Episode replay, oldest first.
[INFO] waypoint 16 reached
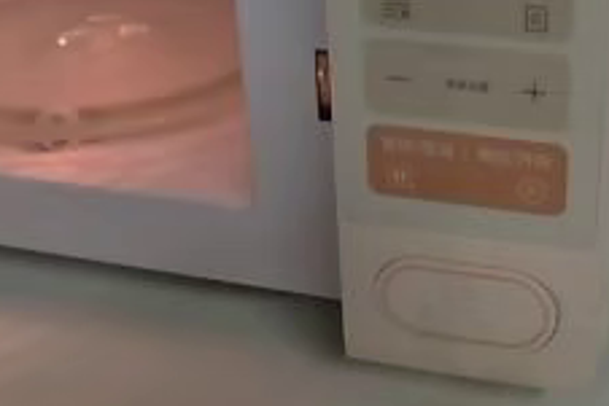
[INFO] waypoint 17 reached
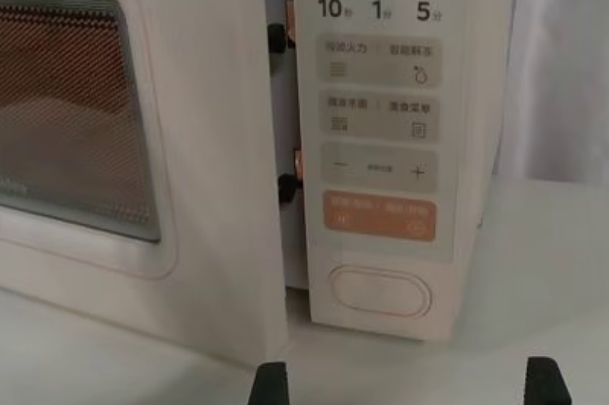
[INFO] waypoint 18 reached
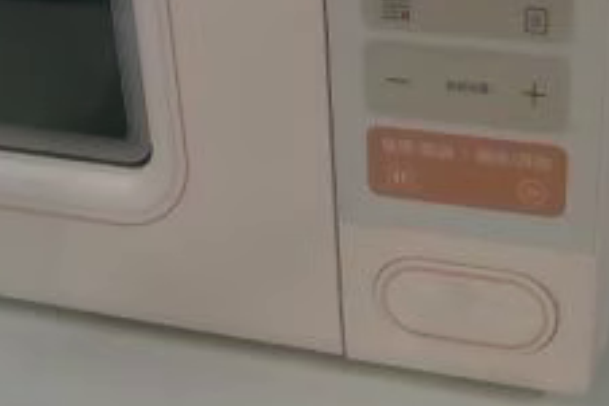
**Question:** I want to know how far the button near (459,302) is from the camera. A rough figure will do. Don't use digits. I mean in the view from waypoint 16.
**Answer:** thirty-two centimetres

